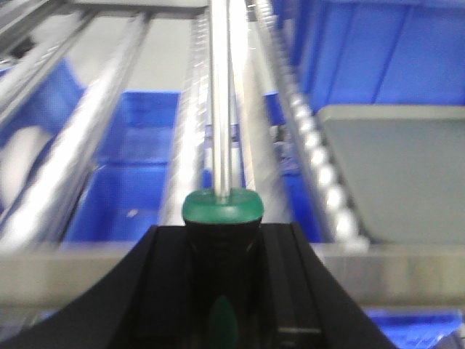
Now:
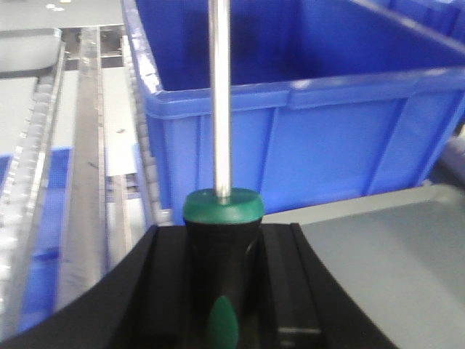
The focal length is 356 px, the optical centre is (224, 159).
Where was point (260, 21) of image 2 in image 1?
out of view
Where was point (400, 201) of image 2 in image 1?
out of view
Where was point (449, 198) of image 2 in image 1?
out of view
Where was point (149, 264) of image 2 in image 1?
on the gripper
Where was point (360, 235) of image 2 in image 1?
[454, 131]
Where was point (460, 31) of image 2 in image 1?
out of view
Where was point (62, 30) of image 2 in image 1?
out of view
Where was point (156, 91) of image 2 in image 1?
out of view
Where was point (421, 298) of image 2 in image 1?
out of view
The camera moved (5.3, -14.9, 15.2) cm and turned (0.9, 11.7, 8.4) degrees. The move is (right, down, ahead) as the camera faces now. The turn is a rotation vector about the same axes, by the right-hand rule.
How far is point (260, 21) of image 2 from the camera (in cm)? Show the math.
Match in image 1: out of view, so can't triangulate
Depth by eye ≈ 71.9 cm
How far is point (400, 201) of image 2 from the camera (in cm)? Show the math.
Match in image 1: out of view, so can't triangulate
Depth by eye ≈ 42.7 cm
